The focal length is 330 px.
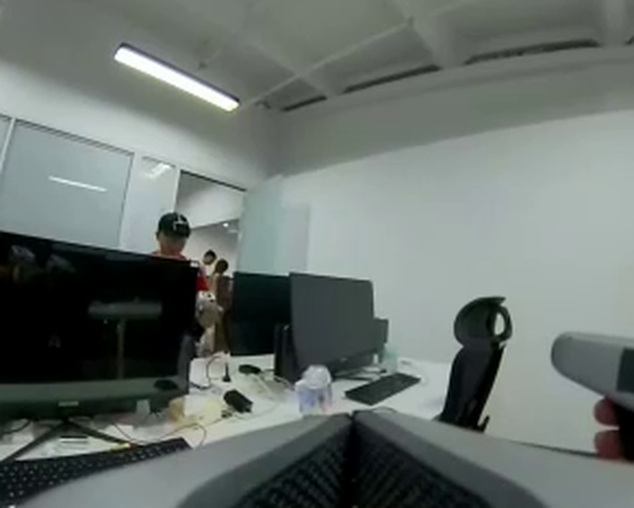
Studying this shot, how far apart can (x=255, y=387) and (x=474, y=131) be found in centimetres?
254.6

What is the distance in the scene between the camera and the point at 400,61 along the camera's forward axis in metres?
3.10

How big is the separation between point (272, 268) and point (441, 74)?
251.5 cm

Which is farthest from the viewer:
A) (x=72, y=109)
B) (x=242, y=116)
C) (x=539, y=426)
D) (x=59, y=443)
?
(x=242, y=116)

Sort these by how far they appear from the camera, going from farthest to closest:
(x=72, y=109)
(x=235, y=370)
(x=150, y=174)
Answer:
(x=150, y=174) > (x=72, y=109) > (x=235, y=370)

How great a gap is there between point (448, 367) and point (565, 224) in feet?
4.33

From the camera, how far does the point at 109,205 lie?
9.290ft

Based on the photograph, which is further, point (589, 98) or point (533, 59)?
point (533, 59)

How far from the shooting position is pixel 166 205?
3252mm

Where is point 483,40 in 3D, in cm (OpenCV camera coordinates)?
(151.4, -200.4, 250.6)

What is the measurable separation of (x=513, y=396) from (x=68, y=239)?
150.06 inches

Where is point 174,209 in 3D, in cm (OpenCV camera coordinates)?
(-151.3, -47.4, 334.2)

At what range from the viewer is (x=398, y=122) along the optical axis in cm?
302.7

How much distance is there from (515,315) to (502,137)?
140.1 centimetres

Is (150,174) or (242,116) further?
(242,116)

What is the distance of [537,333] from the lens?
6.364 feet

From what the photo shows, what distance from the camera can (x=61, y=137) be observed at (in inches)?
97.26

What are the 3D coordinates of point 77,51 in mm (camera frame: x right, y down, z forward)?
(-2271, -1896, 2428)

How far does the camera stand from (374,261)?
115.05 inches

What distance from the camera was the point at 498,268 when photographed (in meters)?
2.19

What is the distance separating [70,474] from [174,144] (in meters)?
3.39

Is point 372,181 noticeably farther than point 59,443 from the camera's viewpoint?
Yes

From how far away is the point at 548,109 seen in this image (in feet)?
6.84
